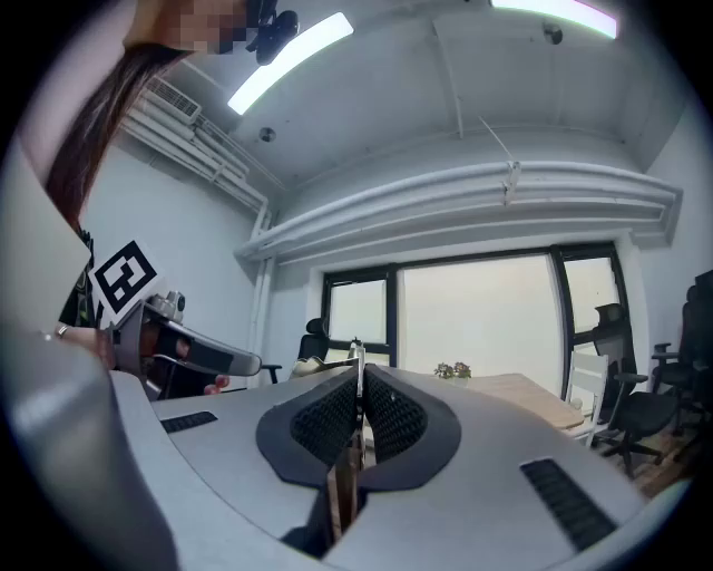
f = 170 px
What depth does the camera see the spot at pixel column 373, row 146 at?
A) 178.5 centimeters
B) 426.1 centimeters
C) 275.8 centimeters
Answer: A) 178.5 centimeters
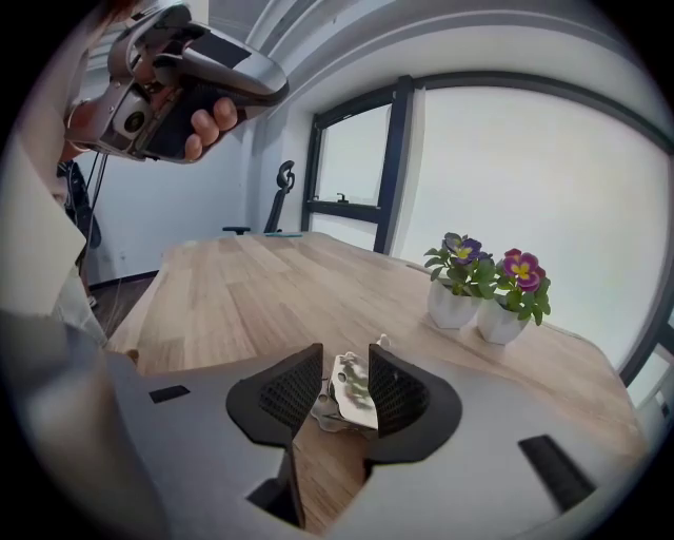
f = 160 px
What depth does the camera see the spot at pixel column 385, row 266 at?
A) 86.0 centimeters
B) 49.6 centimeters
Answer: B) 49.6 centimeters
